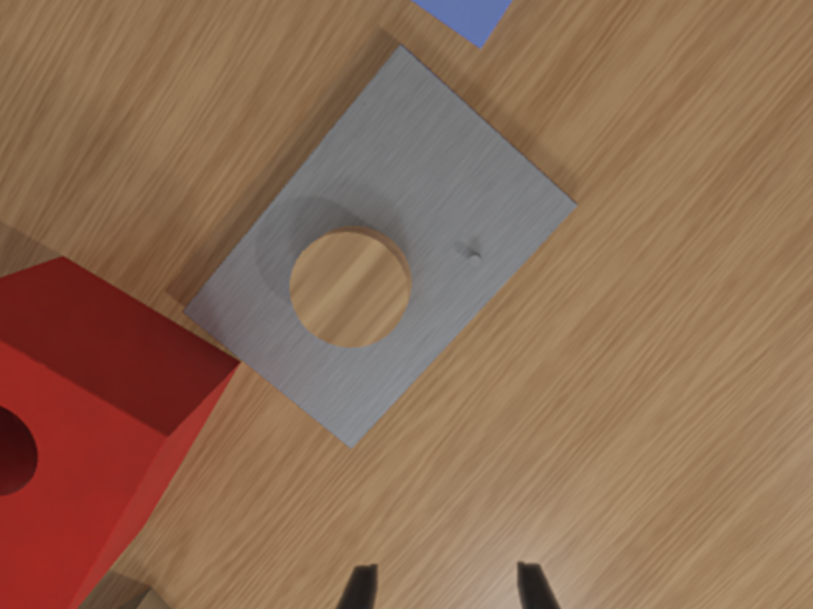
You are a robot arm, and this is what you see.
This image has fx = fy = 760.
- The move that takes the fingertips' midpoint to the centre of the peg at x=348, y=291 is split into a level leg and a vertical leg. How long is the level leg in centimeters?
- 5 cm.
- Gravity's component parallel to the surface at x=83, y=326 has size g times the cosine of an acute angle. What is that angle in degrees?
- 0°.
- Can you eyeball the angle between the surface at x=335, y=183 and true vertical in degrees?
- 90°.
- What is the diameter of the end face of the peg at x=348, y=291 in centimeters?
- 5 cm.
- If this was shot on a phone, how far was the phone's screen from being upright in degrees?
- 74°.
